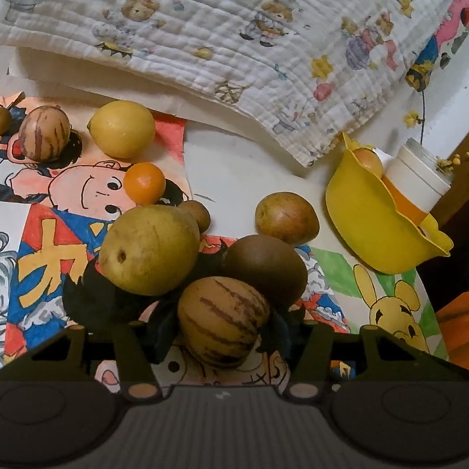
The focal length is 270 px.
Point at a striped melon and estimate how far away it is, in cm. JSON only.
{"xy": [221, 312], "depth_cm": 12.4}
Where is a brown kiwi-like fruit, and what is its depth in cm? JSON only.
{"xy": [264, 262], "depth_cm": 16.9}
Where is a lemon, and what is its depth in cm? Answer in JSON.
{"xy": [123, 127], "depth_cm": 21.3}
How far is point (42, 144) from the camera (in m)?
0.177
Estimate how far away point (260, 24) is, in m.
0.198
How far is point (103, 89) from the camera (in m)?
0.224
